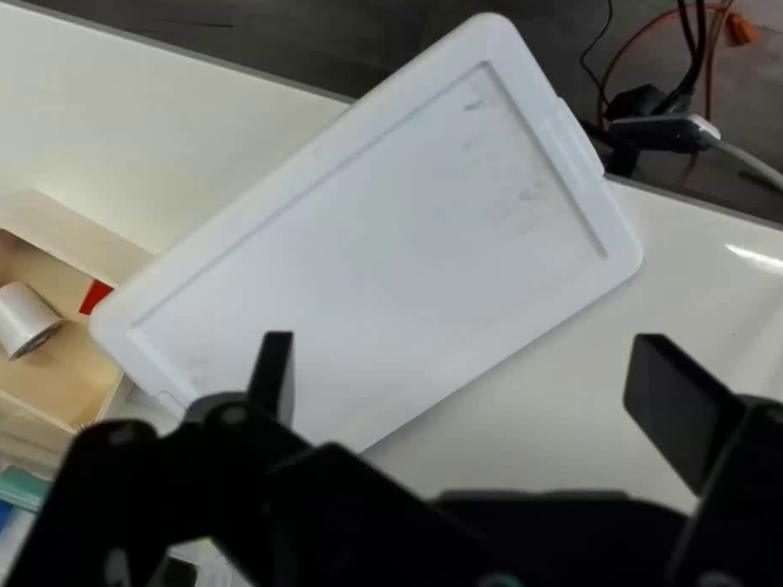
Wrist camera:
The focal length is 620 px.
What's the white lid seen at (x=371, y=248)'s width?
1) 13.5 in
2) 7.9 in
2
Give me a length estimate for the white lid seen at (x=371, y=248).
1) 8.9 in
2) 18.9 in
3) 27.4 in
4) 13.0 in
4
